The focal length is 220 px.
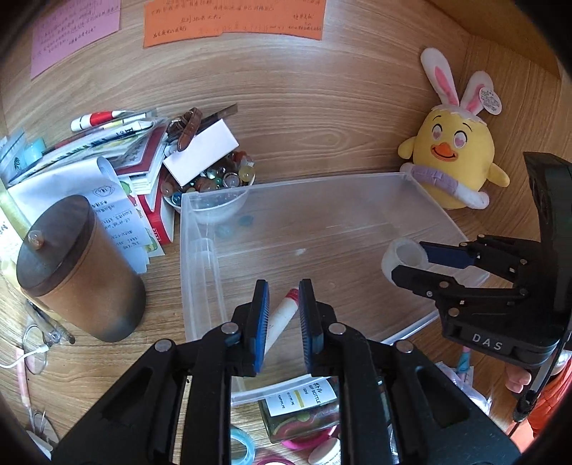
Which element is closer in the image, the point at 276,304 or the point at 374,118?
the point at 276,304

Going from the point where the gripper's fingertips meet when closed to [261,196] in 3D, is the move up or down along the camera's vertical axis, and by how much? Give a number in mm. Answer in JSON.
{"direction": "up", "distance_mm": 67}

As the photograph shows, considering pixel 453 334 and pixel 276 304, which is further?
pixel 276 304

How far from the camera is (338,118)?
28.7 cm

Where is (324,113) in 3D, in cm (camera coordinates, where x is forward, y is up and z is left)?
(27.5, 16.6, -5.5)

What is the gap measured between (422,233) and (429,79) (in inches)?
10.74

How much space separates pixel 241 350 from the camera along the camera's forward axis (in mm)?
69

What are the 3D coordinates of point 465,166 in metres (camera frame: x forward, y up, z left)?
(0.234, 0.097, -0.267)

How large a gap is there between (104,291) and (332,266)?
216mm

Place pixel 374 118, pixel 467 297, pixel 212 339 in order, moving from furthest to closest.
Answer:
pixel 374 118 → pixel 467 297 → pixel 212 339

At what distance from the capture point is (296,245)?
244 millimetres

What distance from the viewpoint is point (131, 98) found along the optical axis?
0.174m

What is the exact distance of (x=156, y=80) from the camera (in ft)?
0.568

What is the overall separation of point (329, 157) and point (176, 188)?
0.774 ft

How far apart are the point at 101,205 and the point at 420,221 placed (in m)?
0.337

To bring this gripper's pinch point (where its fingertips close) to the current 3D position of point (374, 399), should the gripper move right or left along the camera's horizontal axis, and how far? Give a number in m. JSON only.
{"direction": "right", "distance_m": 0.023}

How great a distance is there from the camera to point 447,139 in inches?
9.73

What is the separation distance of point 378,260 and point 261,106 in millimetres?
236

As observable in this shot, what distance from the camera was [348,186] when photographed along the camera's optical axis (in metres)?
0.224

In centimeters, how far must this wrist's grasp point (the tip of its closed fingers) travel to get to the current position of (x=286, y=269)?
9.2

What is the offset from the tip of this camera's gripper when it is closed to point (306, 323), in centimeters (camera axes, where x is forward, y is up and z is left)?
(-5.2, -0.1, -0.8)

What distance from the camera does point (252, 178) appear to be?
0.237 meters

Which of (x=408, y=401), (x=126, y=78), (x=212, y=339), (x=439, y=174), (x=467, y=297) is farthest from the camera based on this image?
(x=439, y=174)

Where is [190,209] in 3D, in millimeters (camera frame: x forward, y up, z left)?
(175, 19, 81)

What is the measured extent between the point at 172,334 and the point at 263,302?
13.3cm

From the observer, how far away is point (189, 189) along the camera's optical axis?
208mm

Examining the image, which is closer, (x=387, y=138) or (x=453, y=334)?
(x=453, y=334)
